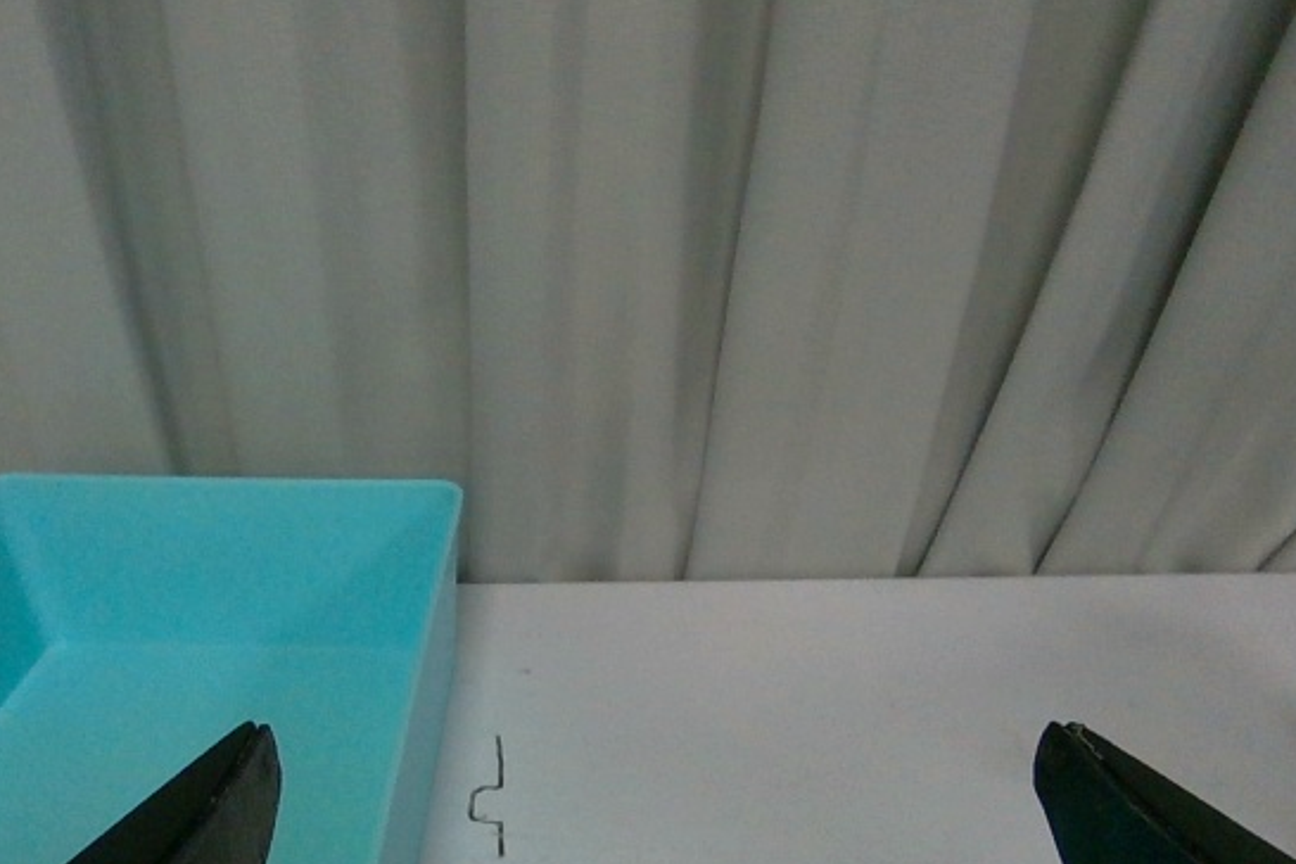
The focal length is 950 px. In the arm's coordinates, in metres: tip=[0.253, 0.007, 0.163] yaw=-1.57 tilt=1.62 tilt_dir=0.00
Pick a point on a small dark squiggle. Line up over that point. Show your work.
Small dark squiggle: pixel (502, 839)
Spot straight below the gripper: below the image
Gap right in the image ≈ -0.027 m
Gap up in the image ≈ 0.218 m
Image right, in the arm's axes = (cos(yaw), sin(yaw)) = (cos(-1.57), sin(-1.57)) = (0.001, -1.000)
Image up, in the arm's axes = (-sin(yaw), cos(yaw)) = (1.000, 0.001)
Move = gap right * image right + gap up * image up = -0.027 * (0.001, -1.000) + 0.218 * (1.000, 0.001) = (0.218, 0.027) m
Target = tip + move = (0.253, 0.007) + (0.218, 0.027) = (0.471, 0.034) m
Length of the move = sqrt(0.218^2 + 0.027^2) = 0.220 m
Lined up to begin with (within 0.02 m)? 0.220 >= 0.02, so no
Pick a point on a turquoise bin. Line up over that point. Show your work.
Turquoise bin: pixel (231, 490)
Spot straight below the gripper: below the image
Gap right in the image ≈ -0.160 m
Gap up in the image ≈ 0.329 m
Image right, in the arm's axes = (cos(yaw), sin(yaw)) = (cos(-1.57), sin(-1.57)) = (0.001, -1.000)
Image up, in the arm's axes = (-sin(yaw), cos(yaw)) = (1.000, 0.001)
Move = gap right * image right + gap up * image up = -0.160 * (0.001, -1.000) + 0.329 * (1.000, 0.001) = (0.329, 0.160) m
Target = tip + move = (0.253, 0.007) + (0.329, 0.160) = (0.582, 0.167) m
Length of the move = sqrt(0.329^2 + 0.160^2) = 0.366 m
Lined up to begin with (within 0.02 m)? 0.366 >= 0.02, so no
